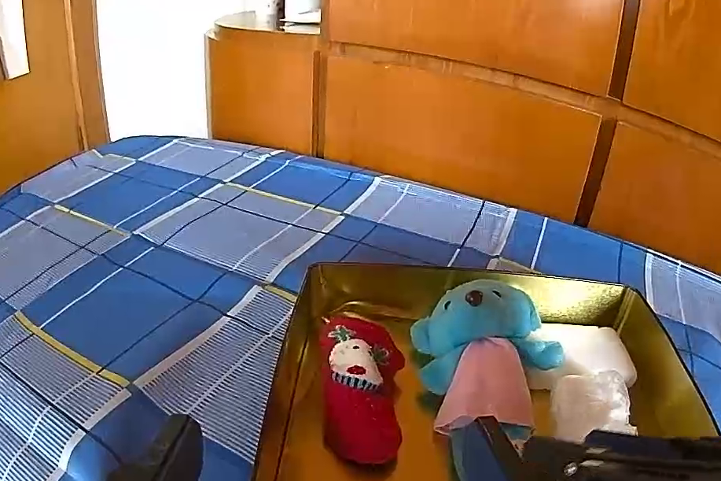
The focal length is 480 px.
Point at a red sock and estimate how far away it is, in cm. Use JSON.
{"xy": [361, 401], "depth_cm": 27.9}
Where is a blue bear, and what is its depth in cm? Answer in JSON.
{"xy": [481, 342], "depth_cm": 29.6}
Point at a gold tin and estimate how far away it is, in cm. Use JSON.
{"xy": [662, 350], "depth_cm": 29.6}
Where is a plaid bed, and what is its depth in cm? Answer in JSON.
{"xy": [84, 279], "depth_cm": 41.7}
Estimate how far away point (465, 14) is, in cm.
48.5
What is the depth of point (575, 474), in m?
0.14
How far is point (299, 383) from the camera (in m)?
0.33
